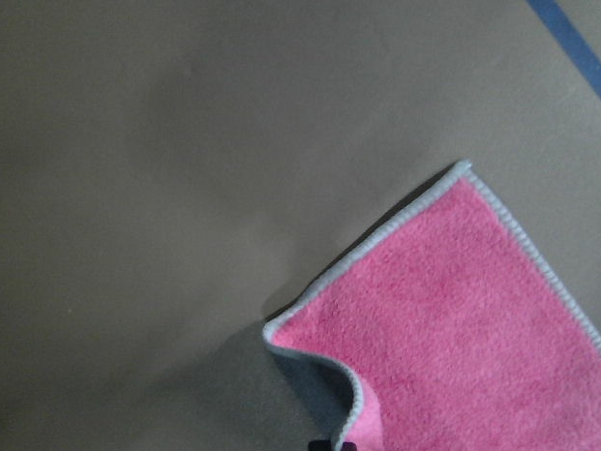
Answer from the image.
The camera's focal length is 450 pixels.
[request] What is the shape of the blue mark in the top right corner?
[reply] It is a straight, narrow strip.
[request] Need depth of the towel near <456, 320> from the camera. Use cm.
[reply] It's 22.4 cm away.
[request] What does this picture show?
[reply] A pink cloth with a pale grey stitched border lies partly in view on a plain grey-brown surface, with a blue strip in the top right corner.
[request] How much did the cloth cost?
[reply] Can't tell from the photo.
